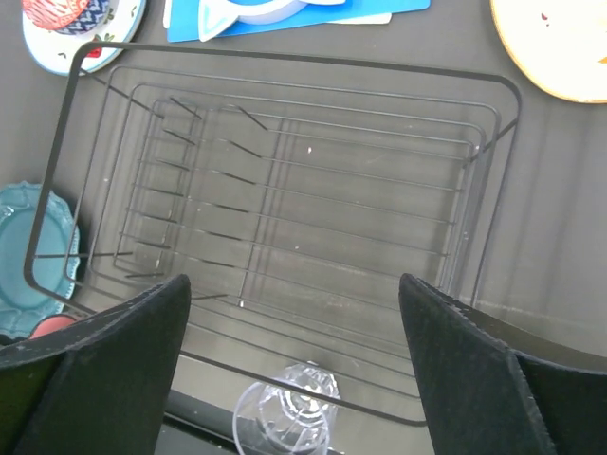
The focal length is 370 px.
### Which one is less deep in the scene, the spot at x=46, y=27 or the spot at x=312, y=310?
The spot at x=312, y=310

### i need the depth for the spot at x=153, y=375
110 mm

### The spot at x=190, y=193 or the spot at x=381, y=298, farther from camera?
The spot at x=190, y=193

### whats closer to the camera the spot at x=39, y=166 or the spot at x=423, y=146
The spot at x=423, y=146

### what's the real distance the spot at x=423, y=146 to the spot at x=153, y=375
334 mm

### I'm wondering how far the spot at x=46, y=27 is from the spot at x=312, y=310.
468 mm

